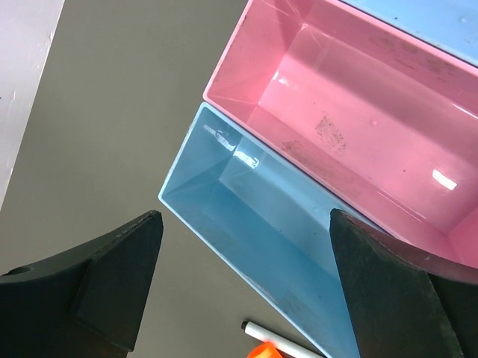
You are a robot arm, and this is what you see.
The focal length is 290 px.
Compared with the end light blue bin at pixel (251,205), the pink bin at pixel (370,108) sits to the right in the photo.
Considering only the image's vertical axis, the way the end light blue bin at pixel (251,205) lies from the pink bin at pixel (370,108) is down.
